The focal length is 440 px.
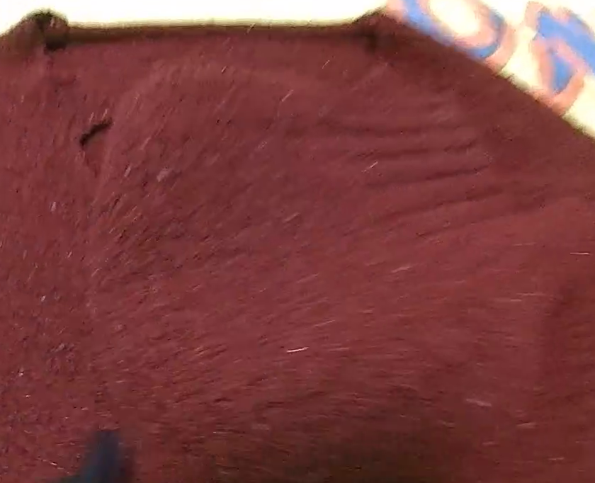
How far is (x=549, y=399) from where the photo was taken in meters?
0.13

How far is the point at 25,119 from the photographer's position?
0.18 meters

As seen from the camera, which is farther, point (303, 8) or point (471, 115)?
point (303, 8)

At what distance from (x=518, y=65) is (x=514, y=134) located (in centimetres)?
7.2

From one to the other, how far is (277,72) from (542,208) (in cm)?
12.3

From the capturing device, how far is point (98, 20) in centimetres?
22.0

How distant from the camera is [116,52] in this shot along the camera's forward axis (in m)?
0.19

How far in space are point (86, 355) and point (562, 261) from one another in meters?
0.18

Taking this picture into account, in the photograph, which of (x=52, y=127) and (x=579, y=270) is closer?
(x=579, y=270)

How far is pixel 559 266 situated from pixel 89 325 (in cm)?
17.7

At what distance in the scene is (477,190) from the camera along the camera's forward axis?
0.16 m

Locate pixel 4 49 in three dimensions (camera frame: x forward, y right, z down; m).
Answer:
(0.191, -0.153, -0.119)

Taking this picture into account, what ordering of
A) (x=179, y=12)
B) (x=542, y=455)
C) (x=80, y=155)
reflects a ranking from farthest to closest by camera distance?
(x=179, y=12)
(x=80, y=155)
(x=542, y=455)

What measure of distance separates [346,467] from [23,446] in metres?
0.12

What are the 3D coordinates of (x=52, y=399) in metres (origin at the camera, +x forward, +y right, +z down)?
(0.128, -0.084, 0.053)

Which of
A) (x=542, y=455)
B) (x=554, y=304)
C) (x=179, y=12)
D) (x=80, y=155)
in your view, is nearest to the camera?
(x=542, y=455)

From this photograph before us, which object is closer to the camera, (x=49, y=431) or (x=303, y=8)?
(x=49, y=431)

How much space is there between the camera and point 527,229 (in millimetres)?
153

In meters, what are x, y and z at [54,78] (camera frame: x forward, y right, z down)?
(0.186, -0.115, -0.088)

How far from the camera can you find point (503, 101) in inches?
7.15

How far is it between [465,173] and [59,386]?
0.556 ft

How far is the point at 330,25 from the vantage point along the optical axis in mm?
199

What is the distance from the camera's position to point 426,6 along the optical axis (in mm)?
230
